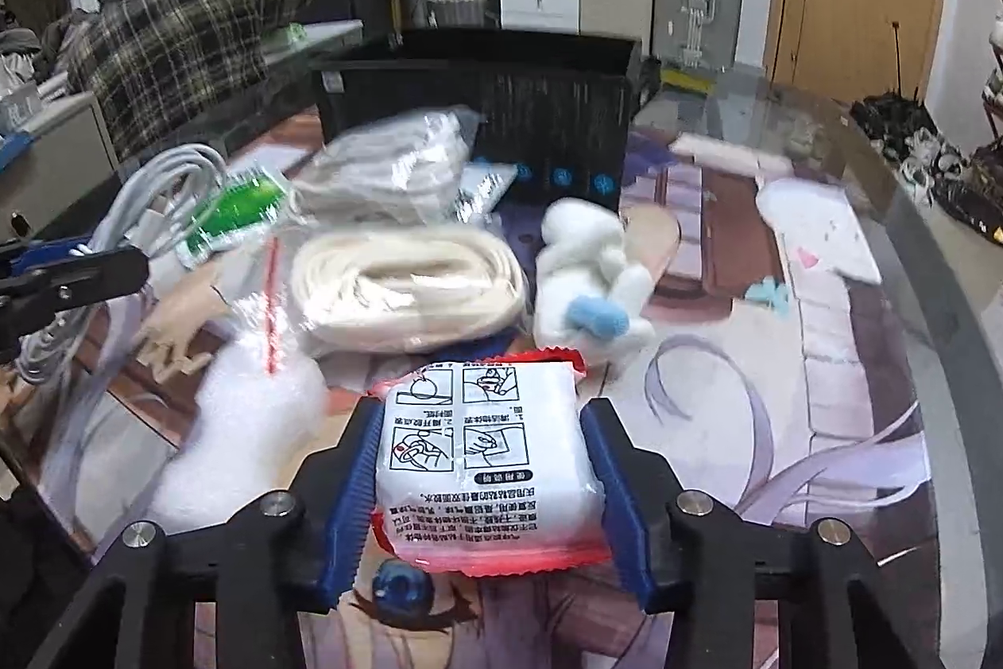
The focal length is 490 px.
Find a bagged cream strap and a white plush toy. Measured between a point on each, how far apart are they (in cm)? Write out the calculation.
Bagged cream strap: at (404, 289), depth ≈ 16.7 cm
White plush toy: at (587, 274), depth ≈ 17.3 cm
Gap across the image ≈ 6.5 cm
Depth gap = 17.3 - 16.7 = 0.6 cm
Straight-line distance = √(gap across the image² + depth gap²) = √(6.5² + 0.6²) = 6.5 cm
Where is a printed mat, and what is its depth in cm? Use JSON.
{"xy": [818, 418], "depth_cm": 14.6}
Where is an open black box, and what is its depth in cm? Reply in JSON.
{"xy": [484, 99], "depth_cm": 22.9}
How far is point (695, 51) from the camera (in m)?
1.625
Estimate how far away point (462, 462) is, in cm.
10.1
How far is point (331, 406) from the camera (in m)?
0.163
